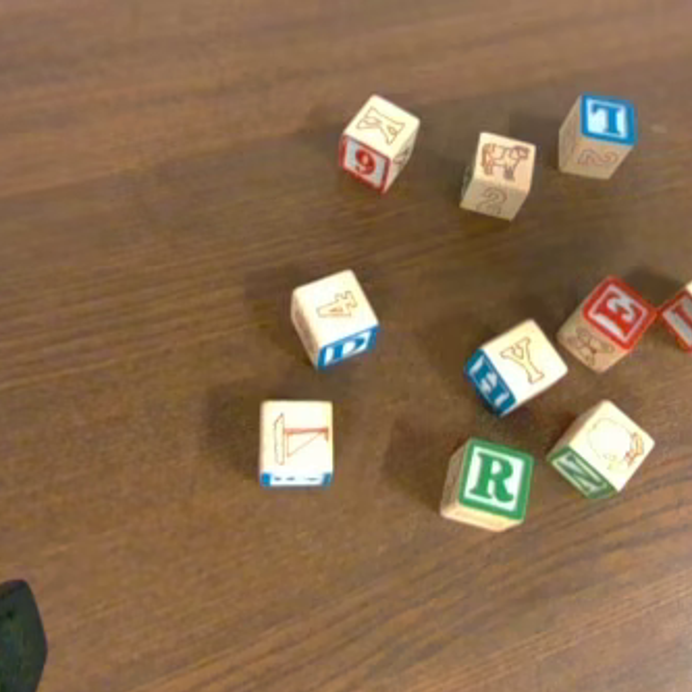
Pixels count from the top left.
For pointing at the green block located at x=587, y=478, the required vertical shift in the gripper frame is down.
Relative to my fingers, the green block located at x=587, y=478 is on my right.
